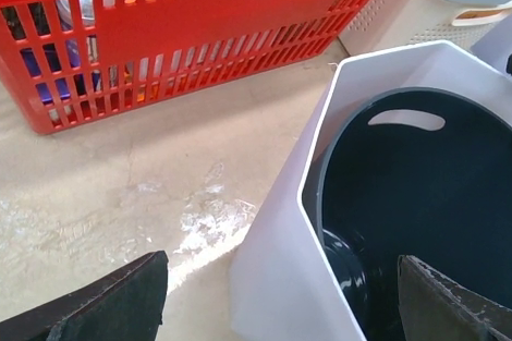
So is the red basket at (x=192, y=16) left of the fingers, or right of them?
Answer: Left
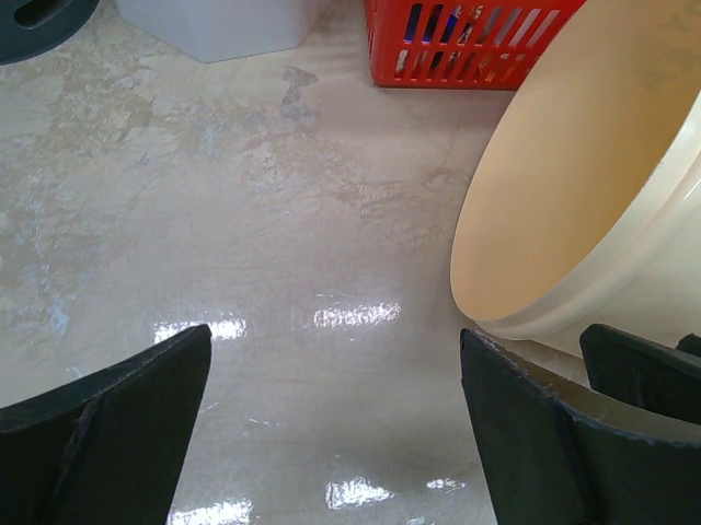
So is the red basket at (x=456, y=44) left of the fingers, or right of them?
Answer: Right
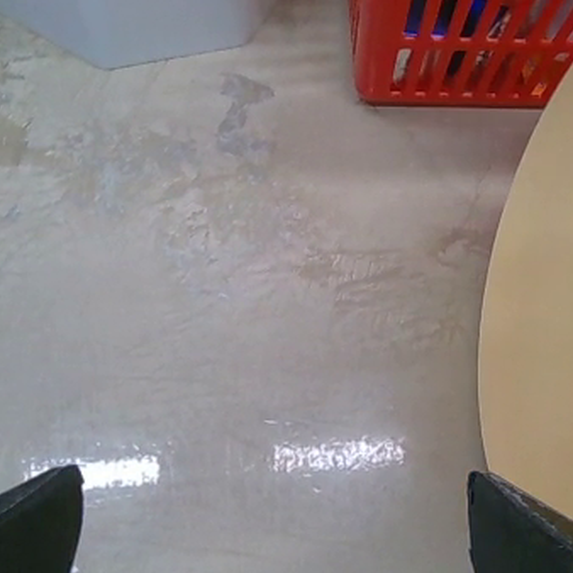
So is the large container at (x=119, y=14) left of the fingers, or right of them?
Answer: Left
